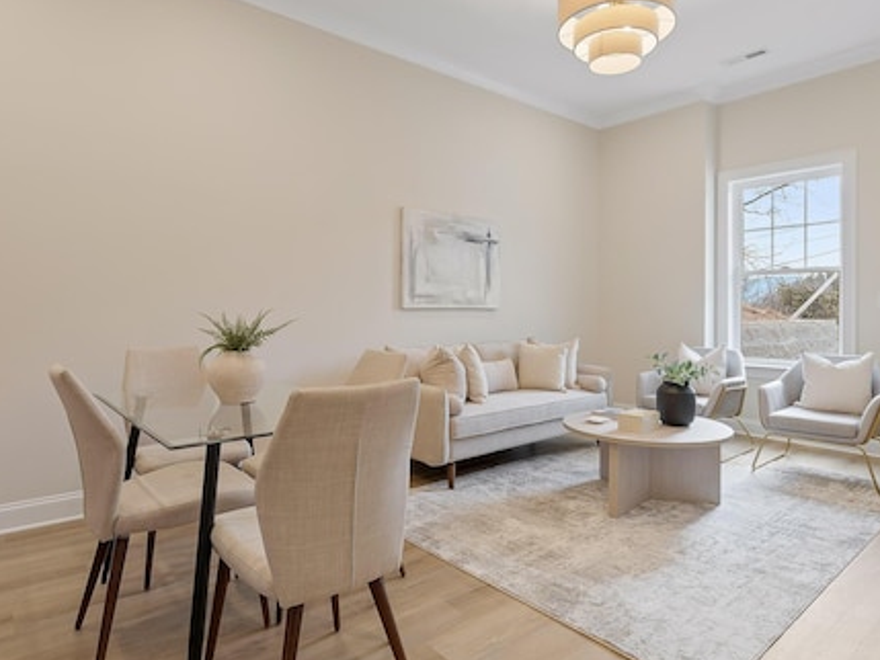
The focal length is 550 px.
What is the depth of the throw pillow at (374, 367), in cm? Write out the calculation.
Endpoints: (350, 373), (408, 368)
Physical span ~ 27.4 cm
Span in the image = sqrt((408 - 350)**2 + (373 - 368)**2) = 58 px
Distance from the camera = focal length * physical span / span in the image = 550 * 27.4 / 58 = 259.8 cm
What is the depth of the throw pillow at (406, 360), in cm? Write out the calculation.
Endpoints: (383, 356), (434, 358)
Physical span ~ 37.1 cm
Span in the image = sqrt((434 - 383)**2 + (358 - 356)**2) = 51 px
Distance from the camera = focal length * physical span / span in the image = 550 * 37.1 / 51 = 400.1 cm
